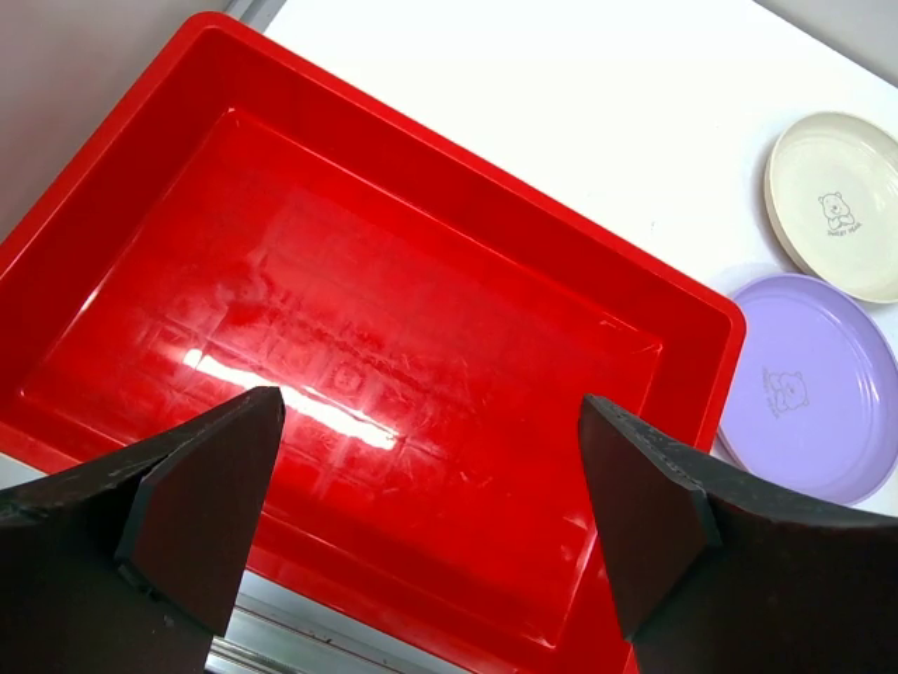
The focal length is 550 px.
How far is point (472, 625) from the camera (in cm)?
36.1
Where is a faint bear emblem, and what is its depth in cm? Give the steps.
Pixel: (839, 212)
Endpoints: (831, 193), (843, 225)
Apparent span = √((843 − 831)² + (225 − 193)²) = 34 px
True span ≈ 3.3 cm
Distance from the camera = focal length × true span / apparent span = 550 × 3.3 / 34 = 53.4 cm
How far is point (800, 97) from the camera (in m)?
0.558
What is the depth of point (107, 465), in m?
0.091
